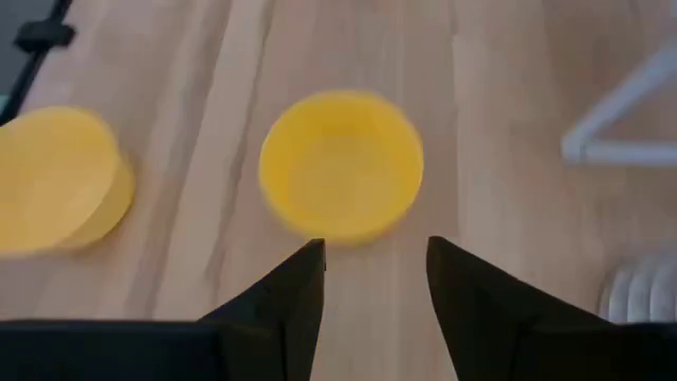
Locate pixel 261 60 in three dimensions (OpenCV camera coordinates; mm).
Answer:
(-79, -132, 344)

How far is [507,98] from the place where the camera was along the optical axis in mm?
318

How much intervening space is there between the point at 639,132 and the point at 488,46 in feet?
0.507

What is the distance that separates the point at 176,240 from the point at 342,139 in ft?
0.532

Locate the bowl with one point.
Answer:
(341, 164)

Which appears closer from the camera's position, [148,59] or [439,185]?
[439,185]

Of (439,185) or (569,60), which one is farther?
(569,60)

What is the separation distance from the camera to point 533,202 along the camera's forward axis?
282 millimetres

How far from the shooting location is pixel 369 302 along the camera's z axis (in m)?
0.259

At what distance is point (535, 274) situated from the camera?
0.858 feet

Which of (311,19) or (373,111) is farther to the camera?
(311,19)

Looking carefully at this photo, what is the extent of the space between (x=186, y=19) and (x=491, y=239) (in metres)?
0.376

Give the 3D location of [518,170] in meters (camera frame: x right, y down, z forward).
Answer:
(0.153, -0.019, 0.292)

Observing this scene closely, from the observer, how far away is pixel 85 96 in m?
0.337

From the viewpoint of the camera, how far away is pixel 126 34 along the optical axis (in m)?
0.363

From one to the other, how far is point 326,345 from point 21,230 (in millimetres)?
257

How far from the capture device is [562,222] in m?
0.275

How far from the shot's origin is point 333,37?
0.352 m
